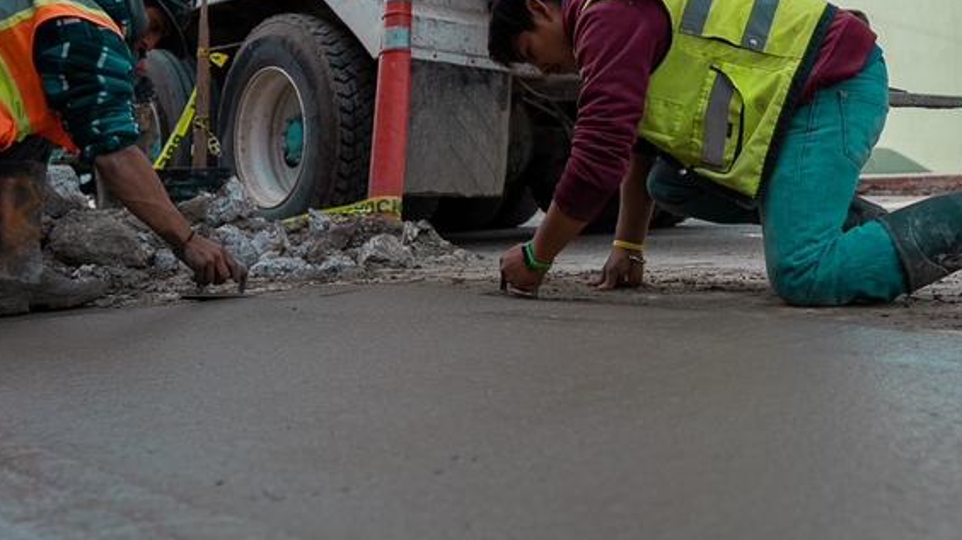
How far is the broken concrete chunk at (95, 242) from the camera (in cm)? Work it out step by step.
Opposite edges: (47, 242), (155, 246)
Physical size: about 33.6 cm
Apparent size = sqrt((155 - 47)^2 + (246 - 242)^2) = 108 px
Focal length: about 1290 px
Distance from the camera = focal length * physical size / apparent size = 1290 * 33.6 / 108 = 401.3 cm
